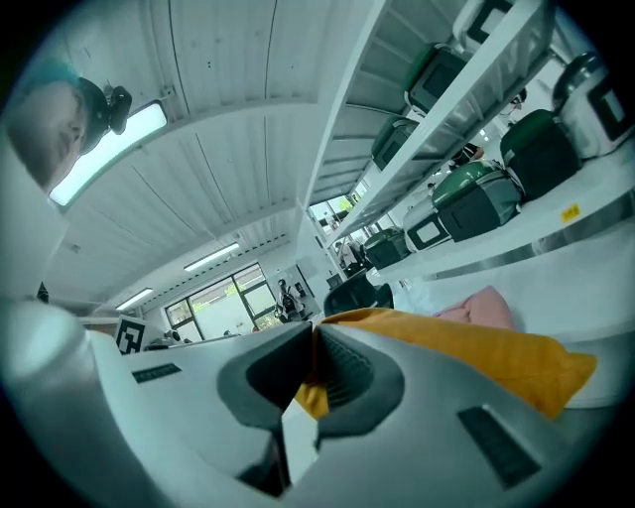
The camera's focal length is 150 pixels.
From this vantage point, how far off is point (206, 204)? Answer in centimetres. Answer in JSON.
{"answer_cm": 187.3}
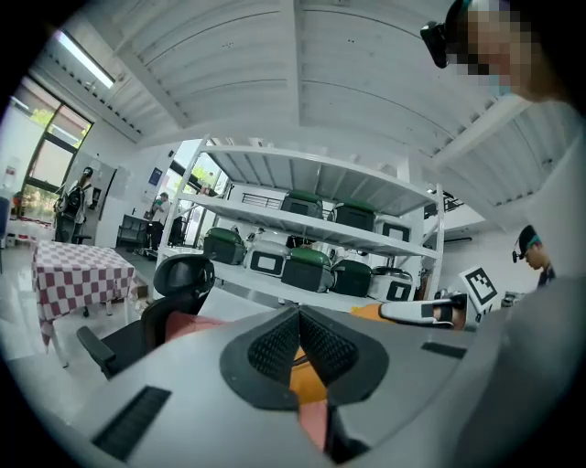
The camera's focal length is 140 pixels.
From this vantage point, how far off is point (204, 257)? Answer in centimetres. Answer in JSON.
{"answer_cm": 48.6}
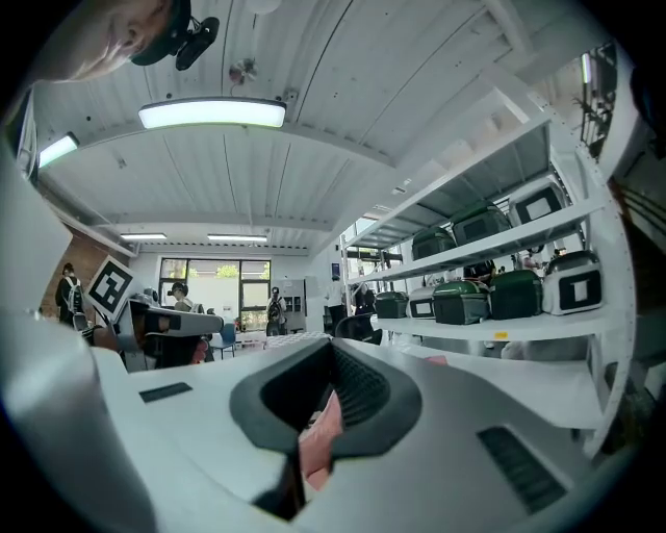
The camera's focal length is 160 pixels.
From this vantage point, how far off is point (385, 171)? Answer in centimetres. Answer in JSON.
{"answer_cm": 183.4}
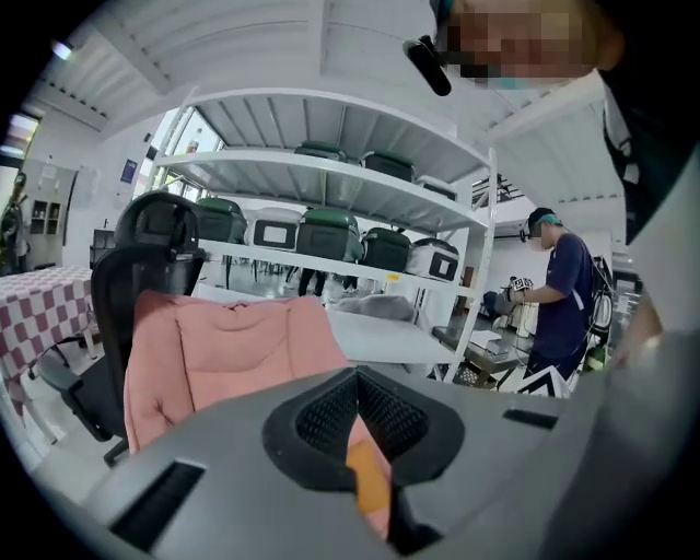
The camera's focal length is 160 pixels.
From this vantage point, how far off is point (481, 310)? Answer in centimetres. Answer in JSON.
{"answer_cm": 355.2}
